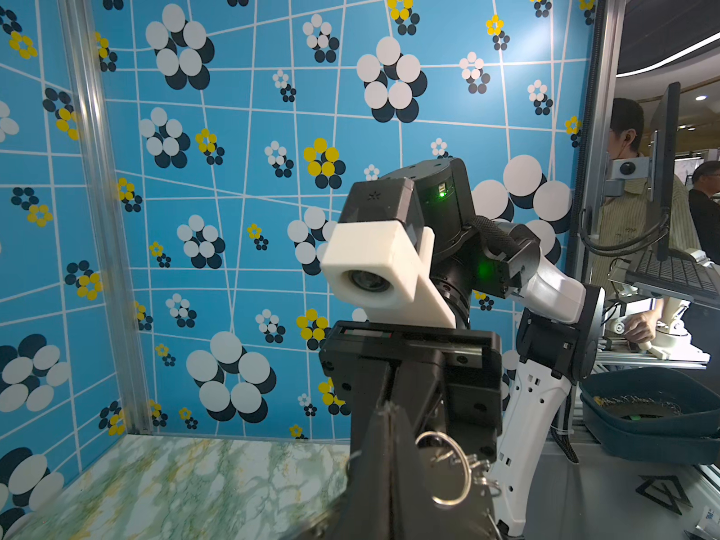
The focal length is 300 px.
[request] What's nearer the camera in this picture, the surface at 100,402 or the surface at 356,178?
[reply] The surface at 356,178.
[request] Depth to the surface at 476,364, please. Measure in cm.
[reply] 15.4 cm.
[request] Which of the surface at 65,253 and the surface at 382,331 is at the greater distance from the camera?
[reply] The surface at 65,253.
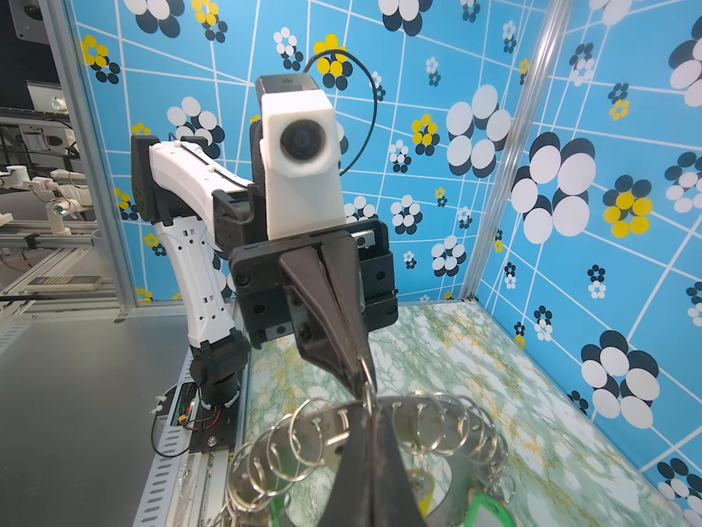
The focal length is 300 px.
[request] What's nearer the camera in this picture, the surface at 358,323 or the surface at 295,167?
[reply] The surface at 358,323.
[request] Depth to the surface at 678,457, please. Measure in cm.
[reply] 49.2 cm.
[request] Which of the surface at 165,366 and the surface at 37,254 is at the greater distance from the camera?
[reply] The surface at 37,254.
